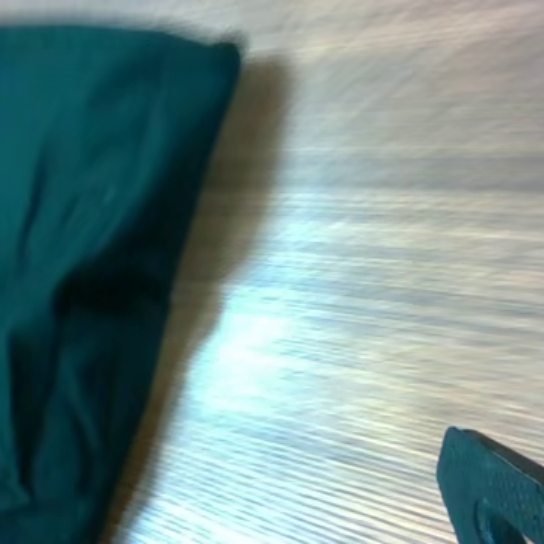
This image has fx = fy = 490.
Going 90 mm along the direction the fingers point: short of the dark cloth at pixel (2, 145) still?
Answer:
yes
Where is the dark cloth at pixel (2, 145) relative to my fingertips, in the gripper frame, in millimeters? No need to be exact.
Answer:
93 mm to the left / 32 mm up / 143 mm forward
